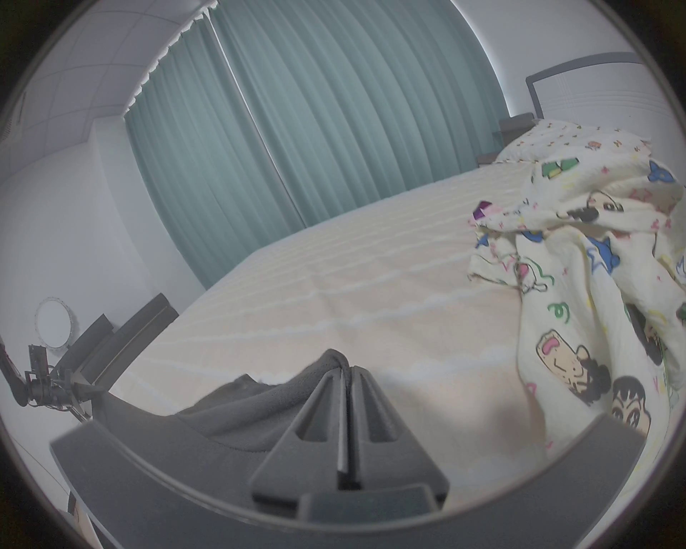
The depth at the spot at (x=207, y=300) is 0.615 m.
The spot at (x=436, y=416) sits 0.095 m from the camera.
The distance from the camera to the spot at (x=192, y=151) is 1.152 m.
From the viewpoint of this photo, the spot at (x=475, y=165) is 1.048 m away.
The spot at (x=222, y=185) appears at a camera distance of 1.343 m.
The spot at (x=364, y=273) is at a depth of 0.300 m.
